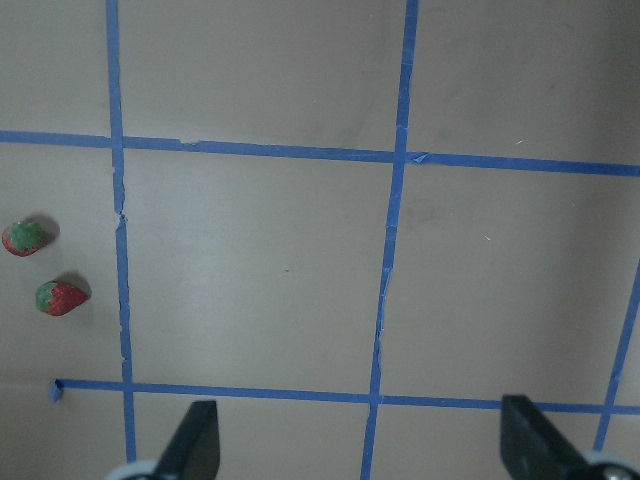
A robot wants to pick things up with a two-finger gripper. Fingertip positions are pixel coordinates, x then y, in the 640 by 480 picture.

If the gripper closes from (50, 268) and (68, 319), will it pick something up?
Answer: Yes

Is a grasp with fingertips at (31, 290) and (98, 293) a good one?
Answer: Yes

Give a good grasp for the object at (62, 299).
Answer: [[44, 269], [83, 316]]

